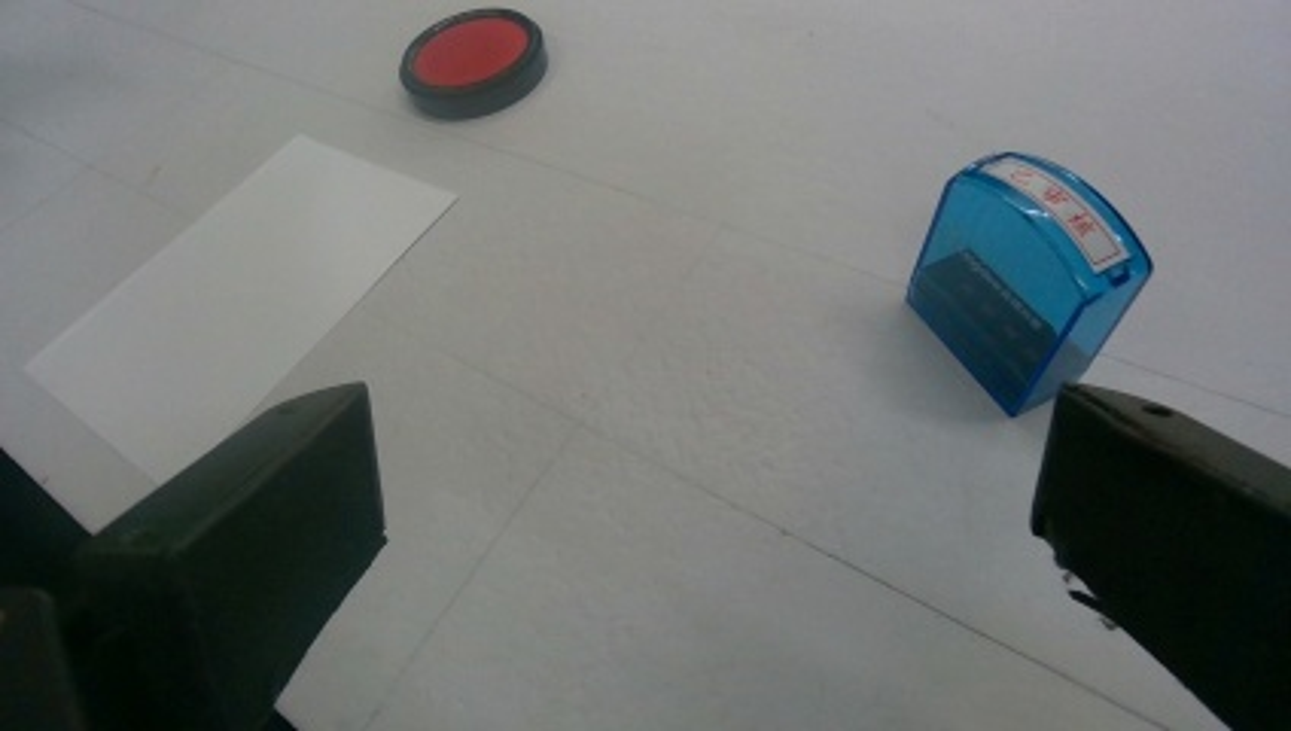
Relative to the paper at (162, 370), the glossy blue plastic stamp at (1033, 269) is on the right in the image.
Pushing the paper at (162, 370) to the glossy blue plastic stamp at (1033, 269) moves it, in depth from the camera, closer
